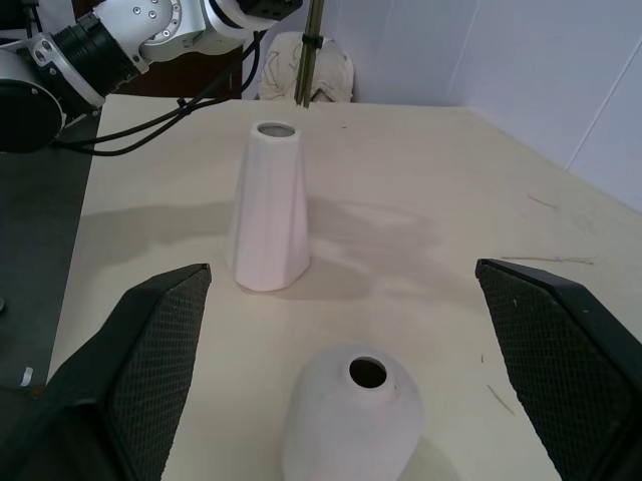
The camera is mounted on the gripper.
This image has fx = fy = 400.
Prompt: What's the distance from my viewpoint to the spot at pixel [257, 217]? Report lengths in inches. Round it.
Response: 12 inches

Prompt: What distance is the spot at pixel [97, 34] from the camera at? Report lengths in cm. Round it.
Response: 28 centimeters

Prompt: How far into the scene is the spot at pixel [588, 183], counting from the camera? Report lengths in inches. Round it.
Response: 25 inches

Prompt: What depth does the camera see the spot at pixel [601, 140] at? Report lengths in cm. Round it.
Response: 64 centimeters

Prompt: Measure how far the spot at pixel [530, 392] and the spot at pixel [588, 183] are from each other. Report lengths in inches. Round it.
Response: 28 inches

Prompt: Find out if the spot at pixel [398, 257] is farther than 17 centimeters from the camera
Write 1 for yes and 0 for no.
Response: 1

